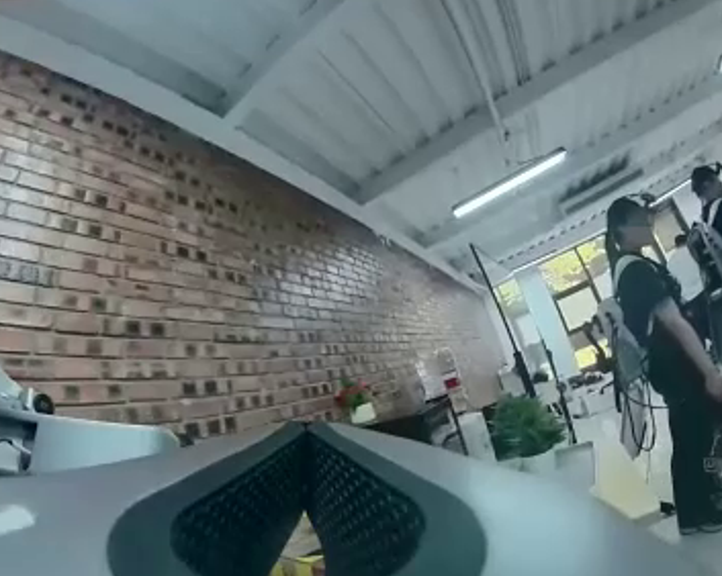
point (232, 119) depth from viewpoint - 150.4 centimetres
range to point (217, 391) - 90.0 centimetres
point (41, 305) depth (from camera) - 52.8 centimetres
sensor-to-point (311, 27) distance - 118.8 centimetres
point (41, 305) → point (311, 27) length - 157.9 centimetres
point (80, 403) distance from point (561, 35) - 328.7 centimetres
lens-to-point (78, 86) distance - 75.7 centimetres
